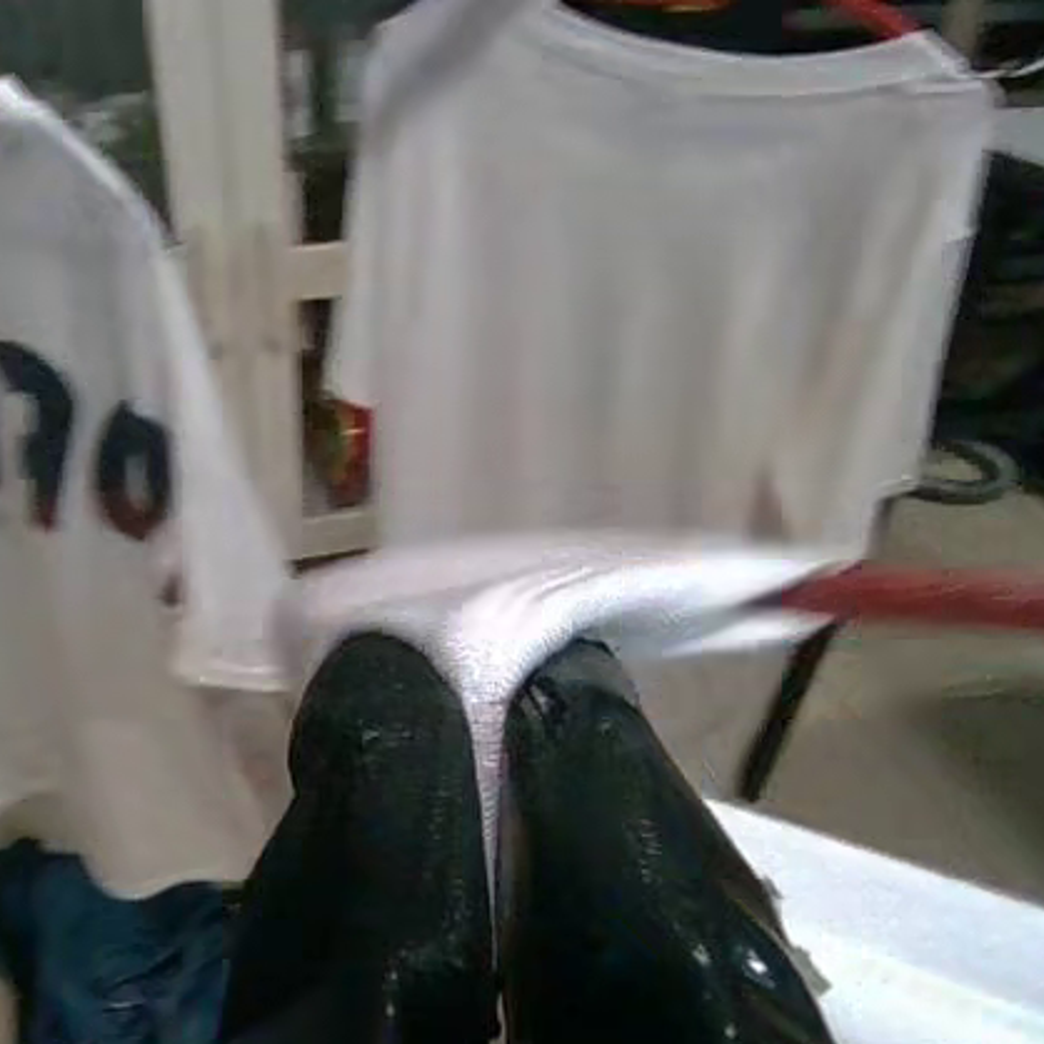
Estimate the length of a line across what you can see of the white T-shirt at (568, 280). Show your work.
Real span ≈ 37.0 cm
Edge pixels: (350, 260), (949, 317)
Span in the image = √((949 - 350)² + (317 - 260)²) = 602 px
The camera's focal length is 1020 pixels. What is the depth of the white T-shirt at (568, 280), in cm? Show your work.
Depth = focal length · real span / span in the image = 1020 · 37.0 / 602 = 62.7 cm
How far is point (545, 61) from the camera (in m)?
0.578
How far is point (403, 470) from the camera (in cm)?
76.7
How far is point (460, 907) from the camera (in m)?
0.062
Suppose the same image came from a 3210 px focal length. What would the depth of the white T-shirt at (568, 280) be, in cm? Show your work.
Depth = focal length · real span / span in the image = 3210 · 37.0 / 602 = 197.3 cm
